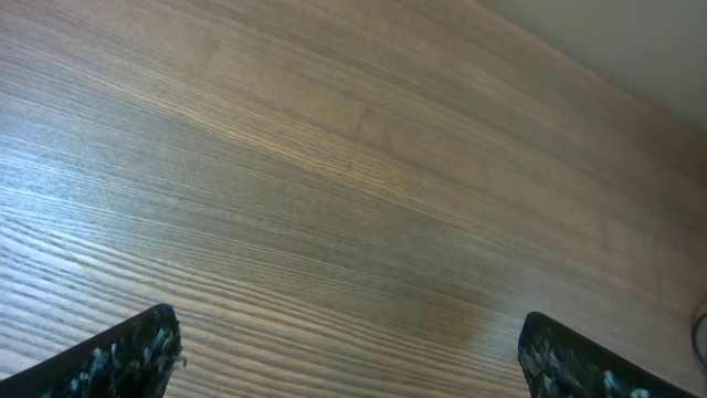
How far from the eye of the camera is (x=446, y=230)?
15.23 inches

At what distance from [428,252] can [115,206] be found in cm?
28.1

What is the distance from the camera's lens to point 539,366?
0.086 m

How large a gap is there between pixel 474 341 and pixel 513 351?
4.9 cm

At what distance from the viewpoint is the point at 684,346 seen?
472 mm

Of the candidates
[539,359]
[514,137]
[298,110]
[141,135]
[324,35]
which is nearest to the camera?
[539,359]

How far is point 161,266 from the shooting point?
0.897 ft

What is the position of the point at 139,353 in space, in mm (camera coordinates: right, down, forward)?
(-47, 34, 78)

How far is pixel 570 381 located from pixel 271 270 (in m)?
0.257

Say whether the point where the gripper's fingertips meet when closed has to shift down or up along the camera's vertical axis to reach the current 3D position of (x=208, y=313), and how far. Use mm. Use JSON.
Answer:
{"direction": "down", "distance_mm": 54}

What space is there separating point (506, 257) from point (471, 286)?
0.065 m

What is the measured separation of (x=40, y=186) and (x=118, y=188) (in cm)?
4.9

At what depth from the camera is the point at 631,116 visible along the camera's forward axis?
61.6 centimetres

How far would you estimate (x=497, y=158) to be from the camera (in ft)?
1.491

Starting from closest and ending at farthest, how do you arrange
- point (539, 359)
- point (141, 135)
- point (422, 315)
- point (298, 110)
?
point (539, 359), point (141, 135), point (422, 315), point (298, 110)

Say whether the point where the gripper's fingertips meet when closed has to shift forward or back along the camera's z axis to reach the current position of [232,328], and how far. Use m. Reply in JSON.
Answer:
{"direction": "forward", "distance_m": 0.183}

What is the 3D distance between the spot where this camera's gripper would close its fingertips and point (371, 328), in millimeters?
240

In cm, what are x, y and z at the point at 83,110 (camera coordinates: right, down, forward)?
(-22.0, -7.3, 28.8)

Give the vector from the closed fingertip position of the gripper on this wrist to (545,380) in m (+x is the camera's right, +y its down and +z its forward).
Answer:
(0.046, 0.009, -0.011)

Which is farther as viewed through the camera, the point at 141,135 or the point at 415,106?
the point at 415,106

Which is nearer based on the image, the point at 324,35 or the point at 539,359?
the point at 539,359

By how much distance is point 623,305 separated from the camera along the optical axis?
1.487ft

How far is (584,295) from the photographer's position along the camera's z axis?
1.421 feet

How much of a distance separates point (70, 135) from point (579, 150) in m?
0.609

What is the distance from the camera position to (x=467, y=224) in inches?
15.74

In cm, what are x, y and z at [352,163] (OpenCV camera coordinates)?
(-0.2, -3.8, 36.9)

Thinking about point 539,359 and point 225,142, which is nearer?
point 539,359
